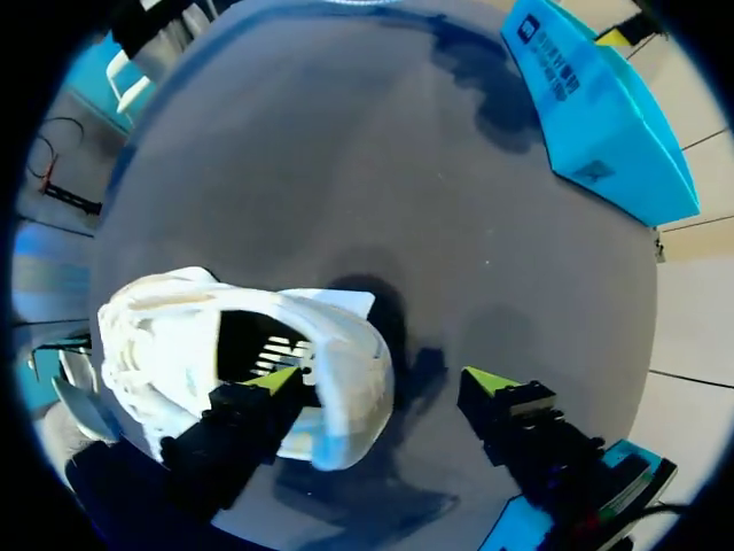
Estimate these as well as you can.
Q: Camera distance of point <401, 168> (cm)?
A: ~19.2cm
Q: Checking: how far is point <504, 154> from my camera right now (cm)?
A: ~20.1cm
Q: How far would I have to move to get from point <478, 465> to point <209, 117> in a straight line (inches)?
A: ~19.4in
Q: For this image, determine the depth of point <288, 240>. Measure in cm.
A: ~18.1cm
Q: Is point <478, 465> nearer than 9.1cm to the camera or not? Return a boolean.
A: False
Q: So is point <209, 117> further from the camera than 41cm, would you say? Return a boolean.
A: False
